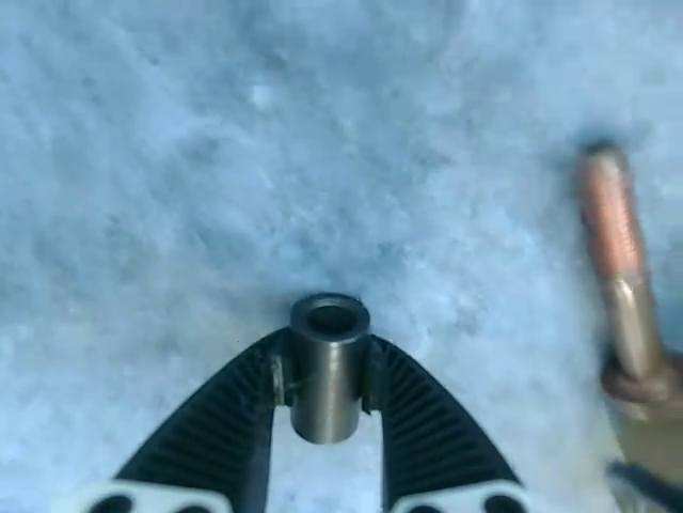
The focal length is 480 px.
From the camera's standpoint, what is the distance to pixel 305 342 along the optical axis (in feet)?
0.35

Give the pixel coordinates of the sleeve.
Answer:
(326, 399)

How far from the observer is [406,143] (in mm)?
91

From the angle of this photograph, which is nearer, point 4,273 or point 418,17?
point 418,17

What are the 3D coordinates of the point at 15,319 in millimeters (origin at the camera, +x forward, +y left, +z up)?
(125, 88, -16)

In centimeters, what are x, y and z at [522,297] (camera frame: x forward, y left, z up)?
(11.4, -4.0, -1.0)

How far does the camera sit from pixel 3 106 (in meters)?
0.09

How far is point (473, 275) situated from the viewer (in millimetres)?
110

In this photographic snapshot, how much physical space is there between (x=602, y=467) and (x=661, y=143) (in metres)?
0.11

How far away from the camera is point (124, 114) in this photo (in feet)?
0.29

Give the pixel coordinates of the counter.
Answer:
[161, 160]

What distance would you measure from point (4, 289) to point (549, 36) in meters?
0.13

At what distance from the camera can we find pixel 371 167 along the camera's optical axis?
3.71 inches

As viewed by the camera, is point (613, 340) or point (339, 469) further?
point (339, 469)

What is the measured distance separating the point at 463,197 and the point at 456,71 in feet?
0.08

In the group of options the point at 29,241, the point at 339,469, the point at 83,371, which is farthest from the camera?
the point at 339,469

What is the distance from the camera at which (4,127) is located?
0.09 meters

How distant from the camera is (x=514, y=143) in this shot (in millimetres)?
90

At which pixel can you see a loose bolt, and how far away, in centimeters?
(614,258), 9.8 centimeters

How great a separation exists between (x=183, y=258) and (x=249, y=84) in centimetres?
4.4
